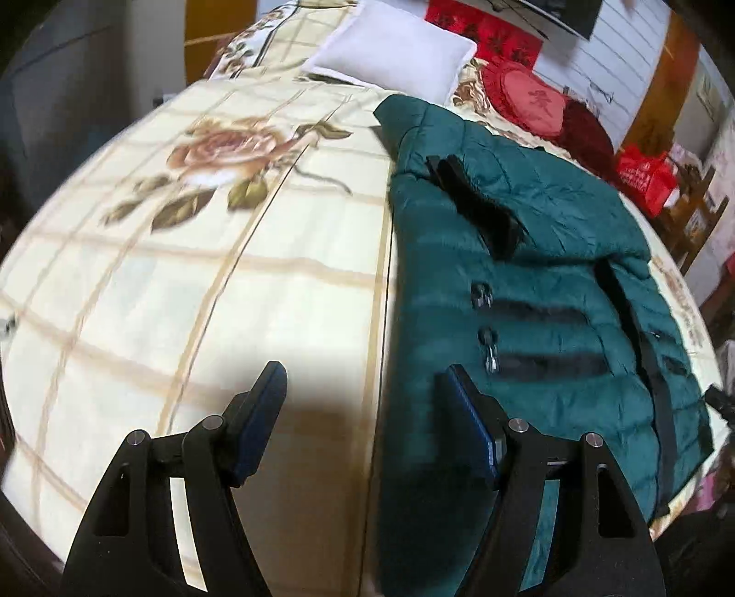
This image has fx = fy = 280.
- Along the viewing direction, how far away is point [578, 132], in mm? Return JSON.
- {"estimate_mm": 761}
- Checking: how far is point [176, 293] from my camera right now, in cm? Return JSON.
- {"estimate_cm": 16}
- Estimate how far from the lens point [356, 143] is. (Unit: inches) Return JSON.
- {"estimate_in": 12}
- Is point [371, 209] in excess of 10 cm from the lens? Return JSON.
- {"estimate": true}
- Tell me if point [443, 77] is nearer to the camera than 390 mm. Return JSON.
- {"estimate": false}
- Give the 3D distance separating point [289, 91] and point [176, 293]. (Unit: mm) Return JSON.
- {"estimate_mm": 486}
